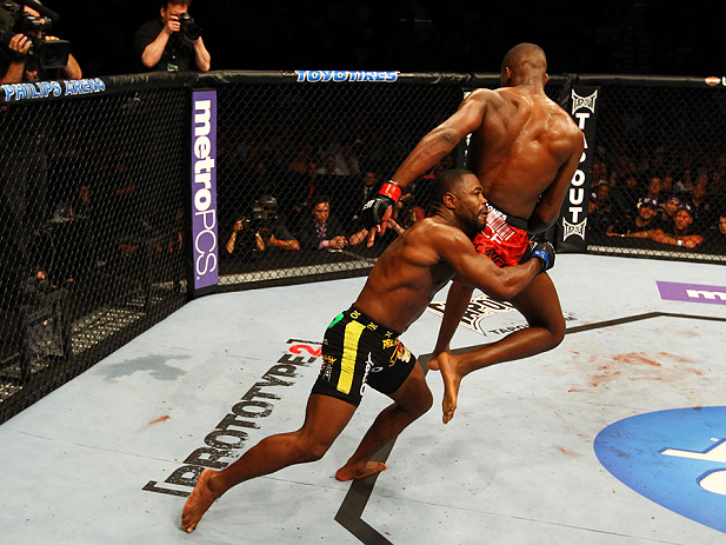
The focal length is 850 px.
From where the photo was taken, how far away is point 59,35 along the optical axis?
9457 mm

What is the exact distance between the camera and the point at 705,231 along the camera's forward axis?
7.75 meters

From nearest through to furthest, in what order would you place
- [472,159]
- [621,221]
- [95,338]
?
1. [472,159]
2. [95,338]
3. [621,221]

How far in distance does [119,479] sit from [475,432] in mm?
1605

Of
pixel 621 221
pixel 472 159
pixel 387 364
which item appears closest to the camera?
pixel 387 364

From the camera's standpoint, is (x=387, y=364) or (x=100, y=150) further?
(x=100, y=150)

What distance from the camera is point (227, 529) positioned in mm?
3136

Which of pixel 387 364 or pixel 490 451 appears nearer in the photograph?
pixel 387 364

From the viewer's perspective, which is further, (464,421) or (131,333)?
(131,333)

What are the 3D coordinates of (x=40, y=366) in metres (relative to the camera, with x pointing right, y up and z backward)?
(-1.64, -0.48, -4.30)

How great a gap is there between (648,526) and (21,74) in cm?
364

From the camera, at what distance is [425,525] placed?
3.21 metres

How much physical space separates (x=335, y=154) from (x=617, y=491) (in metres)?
4.74

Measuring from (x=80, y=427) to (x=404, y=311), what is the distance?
1.75 metres

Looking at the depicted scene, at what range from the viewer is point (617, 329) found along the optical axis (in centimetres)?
538

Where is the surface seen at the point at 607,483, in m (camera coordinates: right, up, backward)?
(1.02, -0.88, -3.57)

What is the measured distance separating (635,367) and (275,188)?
11.1ft

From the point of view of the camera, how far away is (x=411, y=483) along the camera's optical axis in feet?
11.5

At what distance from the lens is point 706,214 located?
25.5 feet

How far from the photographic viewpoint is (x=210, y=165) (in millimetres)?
5509

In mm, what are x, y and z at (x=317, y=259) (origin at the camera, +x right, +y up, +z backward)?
(-354, 100, -6555)

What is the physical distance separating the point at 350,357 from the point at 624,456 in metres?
1.55

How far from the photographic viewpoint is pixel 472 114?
3388 mm
